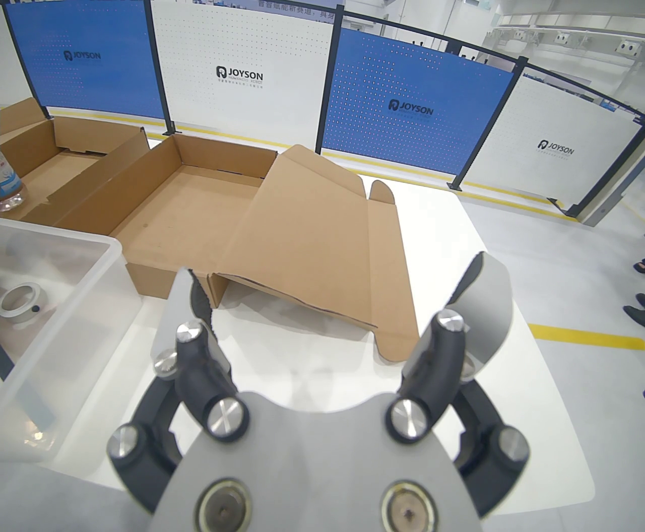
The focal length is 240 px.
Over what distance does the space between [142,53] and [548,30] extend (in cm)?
382.6

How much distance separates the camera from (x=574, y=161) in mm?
2162

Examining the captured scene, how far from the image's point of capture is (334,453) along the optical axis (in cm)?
5.2

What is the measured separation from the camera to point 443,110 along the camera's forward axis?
203.5 cm

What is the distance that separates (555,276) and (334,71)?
92.34 inches

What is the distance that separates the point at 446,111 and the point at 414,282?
7.553 feet

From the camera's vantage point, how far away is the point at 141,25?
1739mm

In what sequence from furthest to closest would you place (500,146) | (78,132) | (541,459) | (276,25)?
(500,146)
(276,25)
(78,132)
(541,459)

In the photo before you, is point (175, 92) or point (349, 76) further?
point (175, 92)

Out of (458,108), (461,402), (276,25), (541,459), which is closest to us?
(461,402)

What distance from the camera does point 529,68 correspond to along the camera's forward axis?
67.68 inches

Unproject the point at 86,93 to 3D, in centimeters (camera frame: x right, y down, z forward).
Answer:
(-230.1, -158.8, 212.6)

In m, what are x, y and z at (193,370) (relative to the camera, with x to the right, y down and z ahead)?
(-0.039, 0.035, 0.071)

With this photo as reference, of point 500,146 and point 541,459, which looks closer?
point 541,459

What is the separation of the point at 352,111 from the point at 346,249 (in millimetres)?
2183

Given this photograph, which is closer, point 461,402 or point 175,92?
point 461,402

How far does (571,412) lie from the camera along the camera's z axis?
1042 millimetres

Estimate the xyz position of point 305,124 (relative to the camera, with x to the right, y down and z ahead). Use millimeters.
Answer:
(-150, -1240, 2242)

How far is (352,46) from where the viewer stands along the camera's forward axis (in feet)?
5.869

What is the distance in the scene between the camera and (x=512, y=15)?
2181 mm

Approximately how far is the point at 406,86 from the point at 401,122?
0.930ft

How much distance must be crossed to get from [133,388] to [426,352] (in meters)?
0.287

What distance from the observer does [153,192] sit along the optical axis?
0.430 metres
